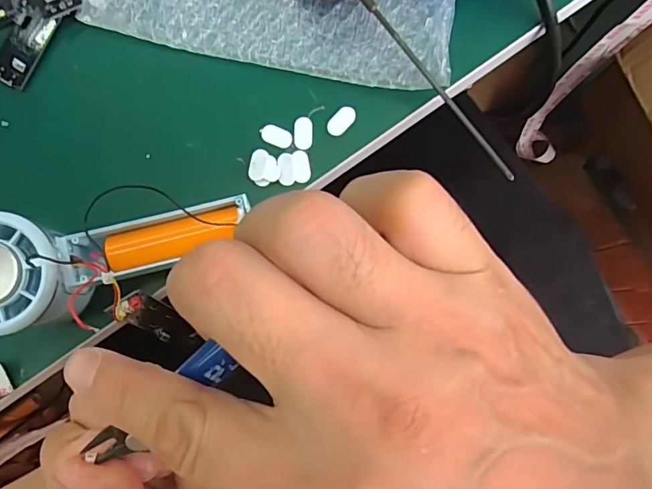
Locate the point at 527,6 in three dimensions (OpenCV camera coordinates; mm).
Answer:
(108, -128, 274)

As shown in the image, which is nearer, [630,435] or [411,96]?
[630,435]

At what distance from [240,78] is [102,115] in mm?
86

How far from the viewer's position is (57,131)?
0.932 ft

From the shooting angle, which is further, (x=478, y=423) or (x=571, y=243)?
(x=571, y=243)

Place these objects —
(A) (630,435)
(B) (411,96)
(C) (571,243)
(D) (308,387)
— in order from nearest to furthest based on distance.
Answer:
1. (D) (308,387)
2. (A) (630,435)
3. (B) (411,96)
4. (C) (571,243)

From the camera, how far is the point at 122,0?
0.278 metres

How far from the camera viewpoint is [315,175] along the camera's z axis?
0.894 ft

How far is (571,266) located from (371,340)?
0.377m

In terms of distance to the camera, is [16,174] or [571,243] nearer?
[16,174]

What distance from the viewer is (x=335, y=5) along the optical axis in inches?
10.81

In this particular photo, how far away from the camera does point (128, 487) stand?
153 millimetres

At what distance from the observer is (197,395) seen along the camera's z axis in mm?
125

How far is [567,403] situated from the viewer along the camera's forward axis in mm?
129

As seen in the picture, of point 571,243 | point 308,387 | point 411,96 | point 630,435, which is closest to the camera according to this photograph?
point 308,387

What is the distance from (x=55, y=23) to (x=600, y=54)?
0.426m

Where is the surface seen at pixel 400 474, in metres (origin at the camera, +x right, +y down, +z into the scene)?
(0.016, 0.050, 0.100)

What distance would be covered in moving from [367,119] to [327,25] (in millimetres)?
57

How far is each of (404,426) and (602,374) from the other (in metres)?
0.081

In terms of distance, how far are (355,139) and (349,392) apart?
0.195 meters

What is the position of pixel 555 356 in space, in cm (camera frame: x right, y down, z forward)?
(6.2, 3.1, 13.1)

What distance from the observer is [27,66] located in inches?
11.06

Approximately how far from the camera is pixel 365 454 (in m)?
0.101
